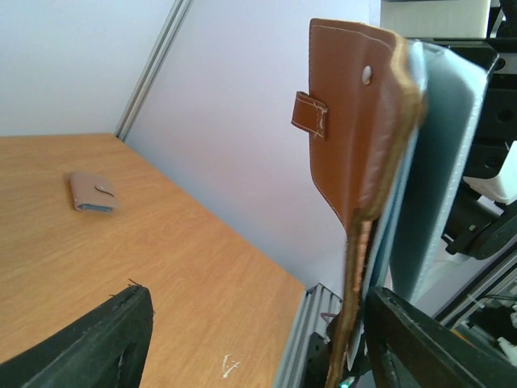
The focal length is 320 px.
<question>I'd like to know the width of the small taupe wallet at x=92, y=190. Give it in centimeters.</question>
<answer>7.8</answer>
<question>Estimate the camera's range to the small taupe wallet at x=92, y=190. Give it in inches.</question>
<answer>24.6</answer>
